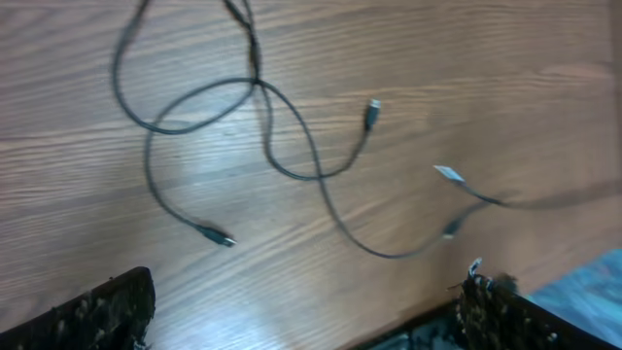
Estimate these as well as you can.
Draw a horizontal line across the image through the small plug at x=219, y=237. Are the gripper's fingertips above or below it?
Below.
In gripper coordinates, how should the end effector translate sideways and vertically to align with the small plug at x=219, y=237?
11.3 cm left; 16.4 cm down.
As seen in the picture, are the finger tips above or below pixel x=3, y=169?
Below.
